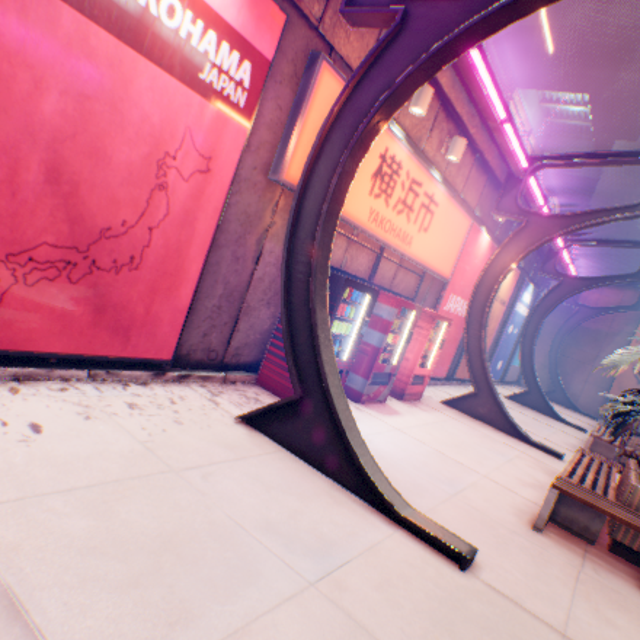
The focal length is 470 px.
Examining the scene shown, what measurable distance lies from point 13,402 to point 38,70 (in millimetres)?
2737

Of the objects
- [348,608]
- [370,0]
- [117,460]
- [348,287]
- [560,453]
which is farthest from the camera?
[560,453]

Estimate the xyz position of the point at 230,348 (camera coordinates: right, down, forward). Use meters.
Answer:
(-1.29, 0.42, 6.84)

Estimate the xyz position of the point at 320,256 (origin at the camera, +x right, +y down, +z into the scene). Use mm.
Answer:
(19, -698, 5224)

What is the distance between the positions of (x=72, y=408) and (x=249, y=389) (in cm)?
281

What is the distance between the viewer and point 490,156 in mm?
11173

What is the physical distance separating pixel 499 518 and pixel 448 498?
0.64 metres

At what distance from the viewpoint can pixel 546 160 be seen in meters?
10.7

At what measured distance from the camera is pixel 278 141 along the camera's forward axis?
624cm

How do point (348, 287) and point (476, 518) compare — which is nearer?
point (476, 518)

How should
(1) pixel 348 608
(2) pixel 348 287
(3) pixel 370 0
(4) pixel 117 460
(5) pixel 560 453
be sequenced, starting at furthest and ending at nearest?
(5) pixel 560 453 > (2) pixel 348 287 > (3) pixel 370 0 > (4) pixel 117 460 > (1) pixel 348 608

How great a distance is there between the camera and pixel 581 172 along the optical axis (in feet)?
91.9

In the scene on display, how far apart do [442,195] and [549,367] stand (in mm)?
16793

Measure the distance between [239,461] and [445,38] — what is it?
4597 mm

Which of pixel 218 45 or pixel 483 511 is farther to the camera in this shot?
pixel 483 511

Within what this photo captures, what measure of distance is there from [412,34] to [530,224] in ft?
23.3

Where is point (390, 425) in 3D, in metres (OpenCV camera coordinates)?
(1.19, 1.77, 7.67)

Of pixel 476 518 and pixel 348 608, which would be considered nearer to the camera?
pixel 348 608

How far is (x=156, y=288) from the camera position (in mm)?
5397

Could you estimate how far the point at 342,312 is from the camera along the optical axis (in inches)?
281

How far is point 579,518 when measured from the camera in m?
5.62

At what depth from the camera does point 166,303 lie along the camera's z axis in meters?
5.57

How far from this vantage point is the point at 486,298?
11.1 metres
